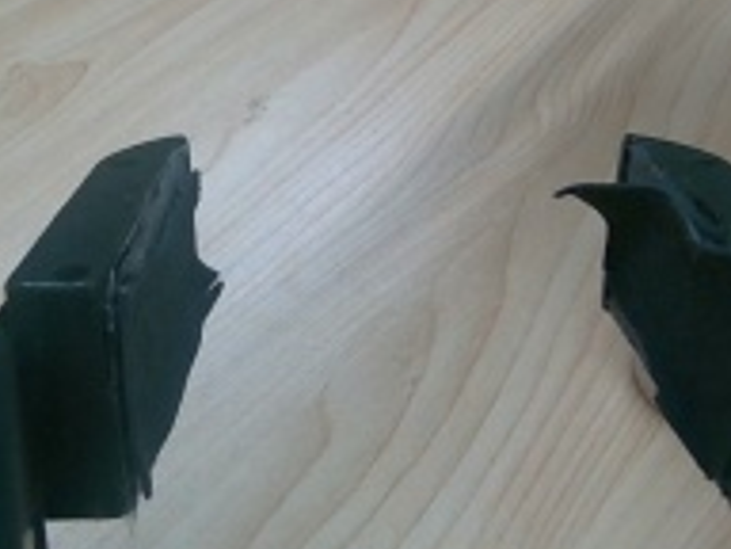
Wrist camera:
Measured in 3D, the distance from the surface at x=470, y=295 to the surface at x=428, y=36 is 12 centimetres.
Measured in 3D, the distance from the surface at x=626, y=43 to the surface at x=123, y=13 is 22 centimetres.
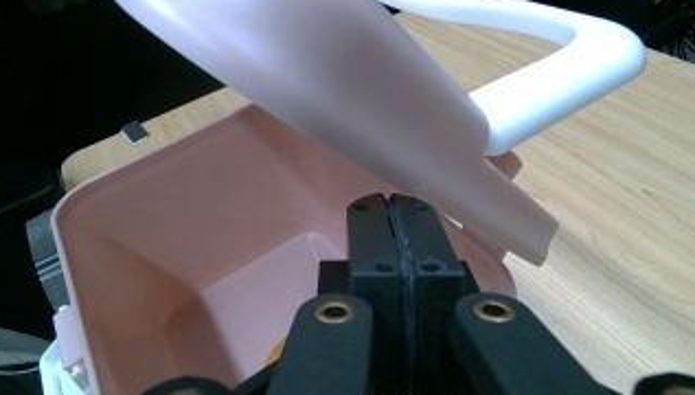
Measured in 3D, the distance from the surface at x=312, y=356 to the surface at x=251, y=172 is 28 centimetres.
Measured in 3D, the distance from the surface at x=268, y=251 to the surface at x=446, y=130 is 30 centimetres.
